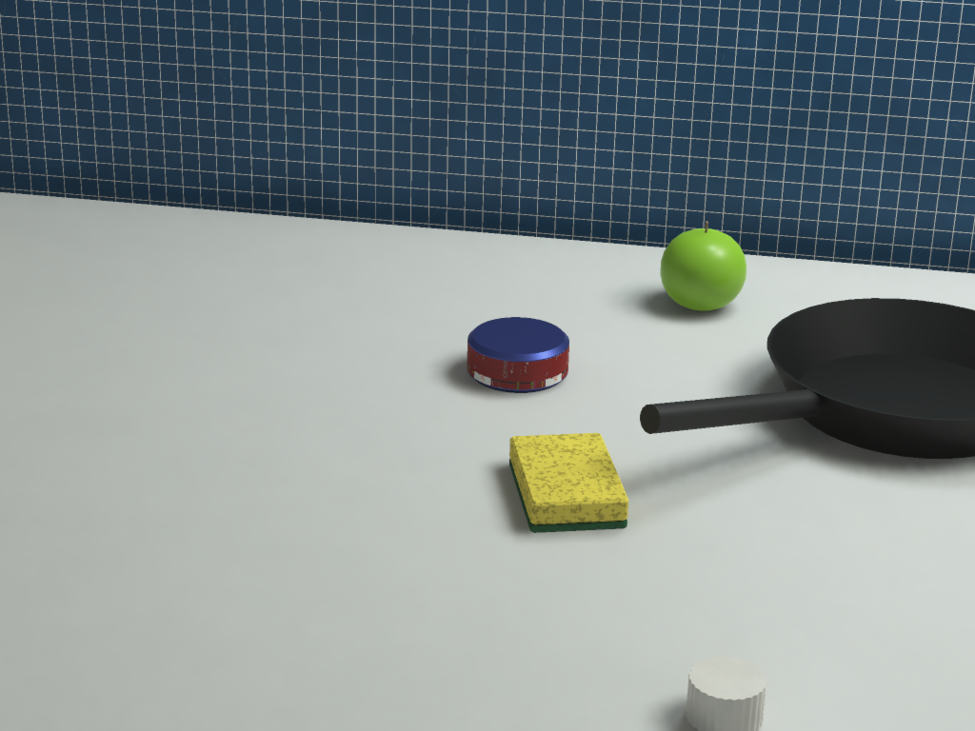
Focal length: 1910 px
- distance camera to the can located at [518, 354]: 5.1 ft
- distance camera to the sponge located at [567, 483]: 4.5 ft
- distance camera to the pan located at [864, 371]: 5.3 ft
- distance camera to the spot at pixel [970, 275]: 6.0 ft
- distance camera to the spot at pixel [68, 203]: 6.4 ft
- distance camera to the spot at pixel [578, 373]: 5.3 ft
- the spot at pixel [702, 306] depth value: 5.6 ft
